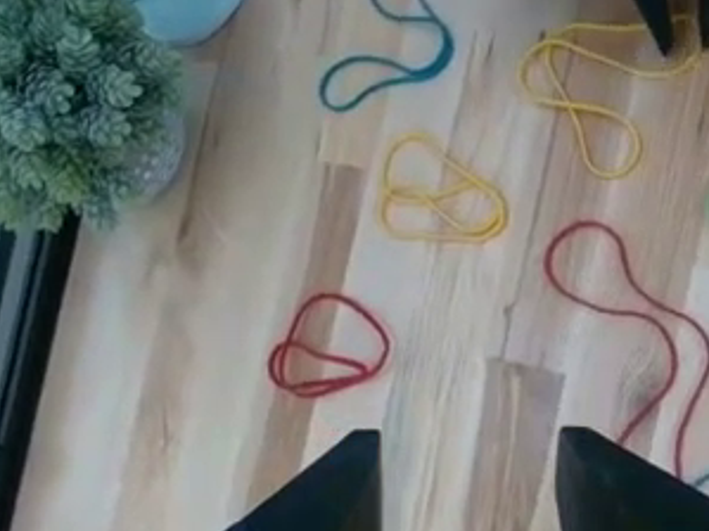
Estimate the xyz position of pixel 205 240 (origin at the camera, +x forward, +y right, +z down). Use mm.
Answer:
(480, -91, -14)

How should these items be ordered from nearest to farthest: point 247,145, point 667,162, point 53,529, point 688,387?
point 688,387 → point 667,162 → point 247,145 → point 53,529

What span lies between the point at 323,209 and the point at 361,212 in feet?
0.084

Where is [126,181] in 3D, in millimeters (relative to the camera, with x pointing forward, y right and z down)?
(434, -124, -45)

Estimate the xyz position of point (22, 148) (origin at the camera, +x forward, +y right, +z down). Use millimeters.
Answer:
(398, -164, -57)

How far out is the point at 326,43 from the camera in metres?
0.456

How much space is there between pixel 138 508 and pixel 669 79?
1.255 feet

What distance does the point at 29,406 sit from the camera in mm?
537

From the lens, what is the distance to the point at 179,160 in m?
0.499

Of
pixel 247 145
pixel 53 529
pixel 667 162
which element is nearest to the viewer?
pixel 667 162

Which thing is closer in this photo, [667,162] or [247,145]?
[667,162]

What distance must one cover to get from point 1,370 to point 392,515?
325mm

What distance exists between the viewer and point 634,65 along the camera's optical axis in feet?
1.159

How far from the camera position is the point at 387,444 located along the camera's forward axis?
1.264 feet

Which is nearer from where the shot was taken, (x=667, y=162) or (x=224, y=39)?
(x=667, y=162)

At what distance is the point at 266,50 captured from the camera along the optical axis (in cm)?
48.1

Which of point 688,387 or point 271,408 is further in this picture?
point 271,408

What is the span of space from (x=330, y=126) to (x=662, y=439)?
246 millimetres

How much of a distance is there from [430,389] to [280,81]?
210 mm

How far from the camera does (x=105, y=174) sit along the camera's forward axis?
0.424 meters

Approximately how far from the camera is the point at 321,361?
1.369 feet

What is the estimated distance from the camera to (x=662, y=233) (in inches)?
13.03

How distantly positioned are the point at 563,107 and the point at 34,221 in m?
0.291
